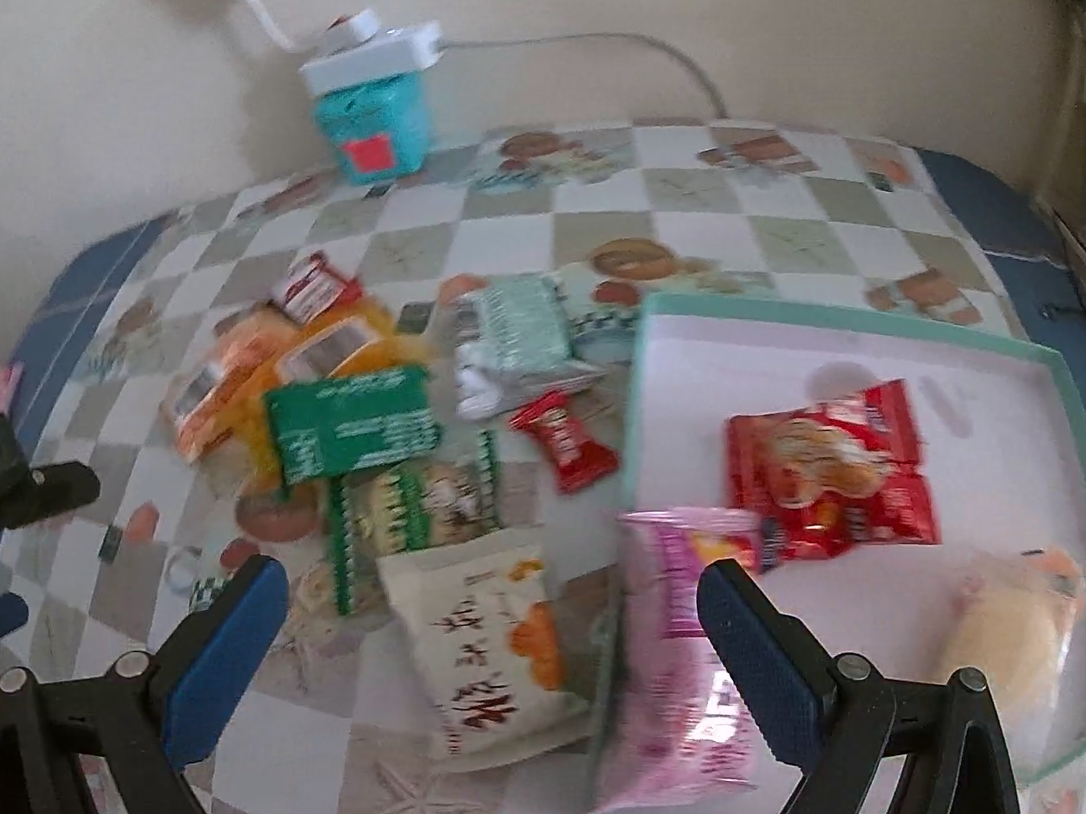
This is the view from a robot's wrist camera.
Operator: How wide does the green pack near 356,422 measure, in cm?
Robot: about 4.0 cm
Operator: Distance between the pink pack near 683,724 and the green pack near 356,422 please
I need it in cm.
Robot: about 16.8 cm
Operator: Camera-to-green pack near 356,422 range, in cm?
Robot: about 20.6 cm
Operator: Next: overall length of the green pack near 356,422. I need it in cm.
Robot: about 6.9 cm
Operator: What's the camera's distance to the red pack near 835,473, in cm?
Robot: about 14.5 cm
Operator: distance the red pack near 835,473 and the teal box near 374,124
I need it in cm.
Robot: about 38.3 cm
